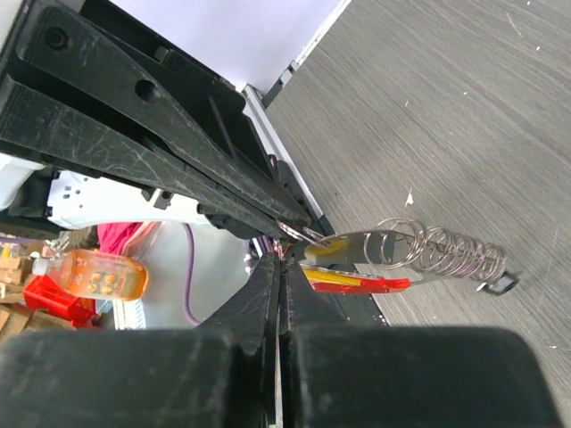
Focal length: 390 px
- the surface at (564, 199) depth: 12.8 inches
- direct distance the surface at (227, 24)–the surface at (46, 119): 22.2 inches
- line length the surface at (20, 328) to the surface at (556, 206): 122.2 inches
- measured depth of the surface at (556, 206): 12.9 inches
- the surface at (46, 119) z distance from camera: 5.5 inches
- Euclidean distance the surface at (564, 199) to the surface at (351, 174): 9.2 inches
